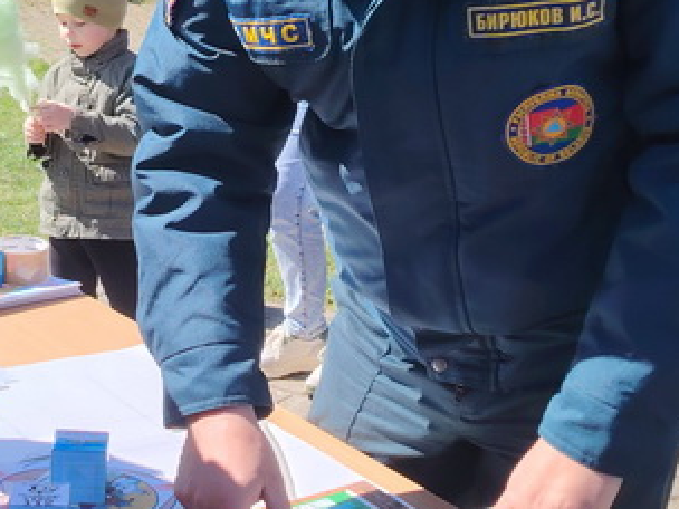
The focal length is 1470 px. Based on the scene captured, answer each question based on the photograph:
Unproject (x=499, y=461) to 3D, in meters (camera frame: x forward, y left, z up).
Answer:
(2.12, -0.21, -0.28)

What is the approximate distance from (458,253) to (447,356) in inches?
7.2

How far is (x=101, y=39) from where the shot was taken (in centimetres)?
447

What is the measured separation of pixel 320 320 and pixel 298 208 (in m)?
0.40

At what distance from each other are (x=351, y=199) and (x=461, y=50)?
32cm

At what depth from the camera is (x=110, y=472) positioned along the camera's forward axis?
2124 mm

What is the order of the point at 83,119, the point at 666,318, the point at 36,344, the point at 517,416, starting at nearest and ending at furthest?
the point at 666,318 → the point at 517,416 → the point at 36,344 → the point at 83,119

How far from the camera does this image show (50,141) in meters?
4.44

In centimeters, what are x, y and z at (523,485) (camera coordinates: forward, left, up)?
(174, -20, -26)

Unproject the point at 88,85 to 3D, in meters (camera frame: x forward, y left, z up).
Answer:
(4.43, 0.76, 0.51)

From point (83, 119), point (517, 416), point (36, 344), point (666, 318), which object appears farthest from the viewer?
point (83, 119)

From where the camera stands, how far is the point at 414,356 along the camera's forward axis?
6.78ft

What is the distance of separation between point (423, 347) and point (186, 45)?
1.70ft

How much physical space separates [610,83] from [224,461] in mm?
648

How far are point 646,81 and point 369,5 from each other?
330 mm

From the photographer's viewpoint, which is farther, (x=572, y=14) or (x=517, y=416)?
(x=517, y=416)

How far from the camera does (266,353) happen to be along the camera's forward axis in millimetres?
4881

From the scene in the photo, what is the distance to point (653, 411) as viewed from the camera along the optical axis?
5.69 feet

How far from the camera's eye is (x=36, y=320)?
2.77 meters

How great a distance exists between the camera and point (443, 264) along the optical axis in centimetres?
191

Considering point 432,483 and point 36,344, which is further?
point 36,344

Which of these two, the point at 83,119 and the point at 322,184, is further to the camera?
the point at 83,119

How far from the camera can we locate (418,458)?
2.16m
